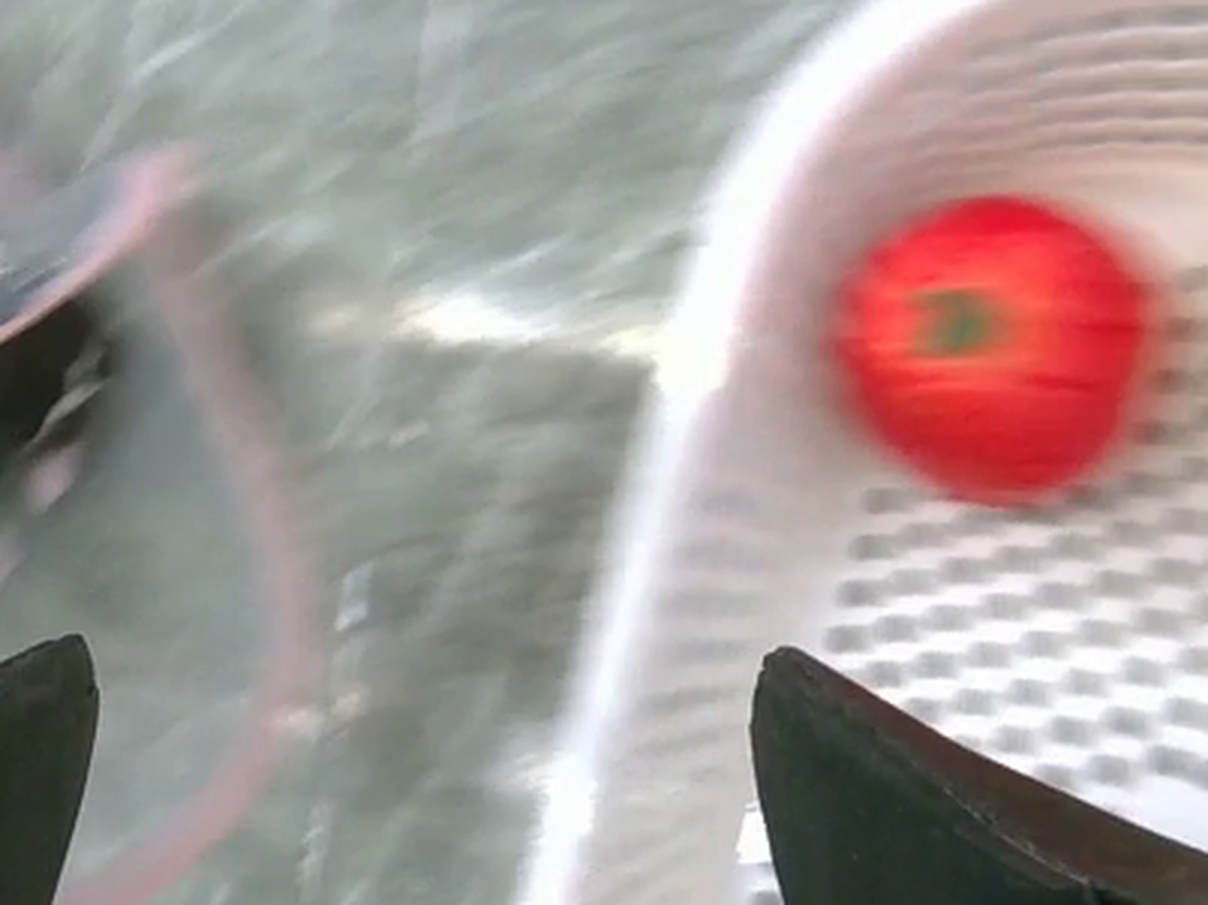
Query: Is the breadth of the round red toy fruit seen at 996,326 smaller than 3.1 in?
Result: Yes
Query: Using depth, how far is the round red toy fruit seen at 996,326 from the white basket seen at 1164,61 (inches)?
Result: Just about 2.4 in.
